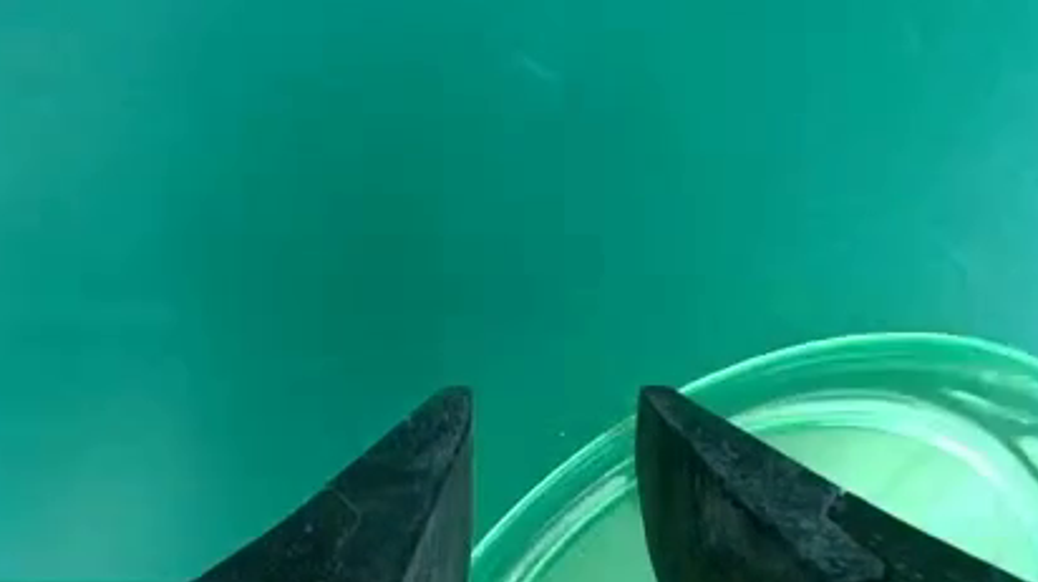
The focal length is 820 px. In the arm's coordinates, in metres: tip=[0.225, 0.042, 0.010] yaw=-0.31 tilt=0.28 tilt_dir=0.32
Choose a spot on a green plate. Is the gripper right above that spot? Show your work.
Green plate: pixel (951, 459)
Going straight down, the gripper lands at: (531, 396)
Gap right in the picture ≈ 0.077 m
Gap up in the picture ≈ -0.018 m
Picture right, in the arm's axes = (cos(yaw), sin(yaw)) = (cos(-0.31), sin(-0.31)) = (0.952, -0.305)
Picture up, in the arm's axes = (-sin(yaw), cos(yaw)) = (0.305, 0.952)
Move = gap right × picture right + gap up × picture up = 0.077 × (0.952, -0.305) + (-0.018) × (0.305, 0.952) = (0.068, -0.041) m
New position = tip + move = (0.225, 0.042) + (0.068, -0.041) = (0.293, 0.001) m
Distance to move = √(0.068² + (-0.041)²) = 0.079 m
Lined up (within 0.02 m)? 0.079 ≥ 0.02, so no
